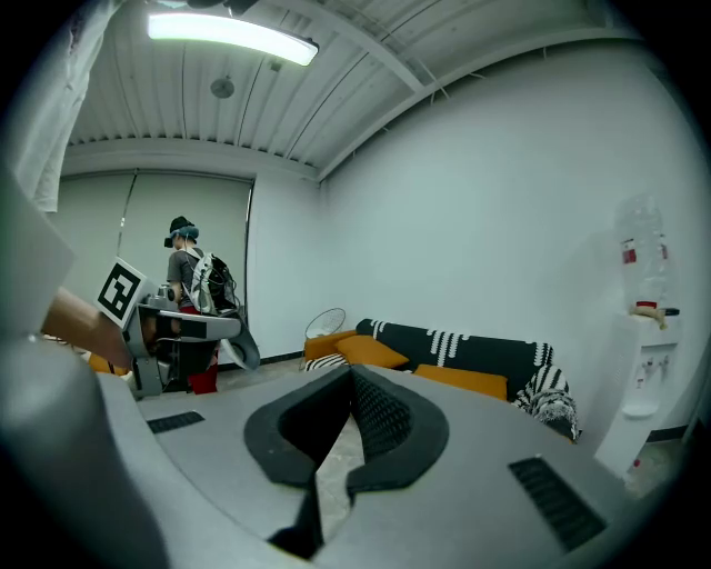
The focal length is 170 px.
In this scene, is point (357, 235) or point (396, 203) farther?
point (357, 235)

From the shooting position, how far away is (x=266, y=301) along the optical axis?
197.4 cm

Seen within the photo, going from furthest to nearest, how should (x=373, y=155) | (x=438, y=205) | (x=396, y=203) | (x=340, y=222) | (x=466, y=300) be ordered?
(x=340, y=222)
(x=373, y=155)
(x=396, y=203)
(x=438, y=205)
(x=466, y=300)

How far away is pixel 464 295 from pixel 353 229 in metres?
1.43

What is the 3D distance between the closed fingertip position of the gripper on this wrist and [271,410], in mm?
58

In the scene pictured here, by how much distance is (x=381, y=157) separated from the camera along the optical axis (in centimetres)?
168.0

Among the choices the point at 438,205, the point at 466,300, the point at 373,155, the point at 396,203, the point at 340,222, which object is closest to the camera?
the point at 466,300

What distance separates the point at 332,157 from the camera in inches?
84.79

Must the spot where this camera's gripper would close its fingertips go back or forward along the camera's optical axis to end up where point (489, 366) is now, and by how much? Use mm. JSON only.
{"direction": "forward", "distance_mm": 670}

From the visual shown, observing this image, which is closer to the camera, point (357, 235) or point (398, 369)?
point (398, 369)

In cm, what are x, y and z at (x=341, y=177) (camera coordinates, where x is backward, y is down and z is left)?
(-228.5, -153.3, 16.3)

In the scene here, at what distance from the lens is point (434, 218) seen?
1214mm

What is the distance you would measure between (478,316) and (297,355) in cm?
212.0

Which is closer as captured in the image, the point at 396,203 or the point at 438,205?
the point at 438,205

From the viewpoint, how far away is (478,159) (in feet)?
2.97

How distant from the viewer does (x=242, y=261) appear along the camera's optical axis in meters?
2.00

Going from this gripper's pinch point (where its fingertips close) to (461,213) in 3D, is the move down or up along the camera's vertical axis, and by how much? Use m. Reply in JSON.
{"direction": "up", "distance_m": 0.530}

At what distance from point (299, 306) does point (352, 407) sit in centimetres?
225.6

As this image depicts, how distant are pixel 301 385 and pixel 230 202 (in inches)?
109.06

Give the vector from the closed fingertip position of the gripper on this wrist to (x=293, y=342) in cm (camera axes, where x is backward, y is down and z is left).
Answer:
(-199.9, 78.9, 77.7)

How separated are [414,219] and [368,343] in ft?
3.68

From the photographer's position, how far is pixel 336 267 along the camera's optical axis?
7.393 ft

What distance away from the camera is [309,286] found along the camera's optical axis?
2.34 meters

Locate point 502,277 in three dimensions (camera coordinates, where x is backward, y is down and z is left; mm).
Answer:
(-838, -16, -927)

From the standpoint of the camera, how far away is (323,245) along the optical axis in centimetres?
253.6

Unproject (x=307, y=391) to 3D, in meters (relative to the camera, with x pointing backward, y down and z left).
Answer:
(-0.074, 0.056, 0.023)

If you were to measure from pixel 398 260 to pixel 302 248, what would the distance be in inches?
57.17
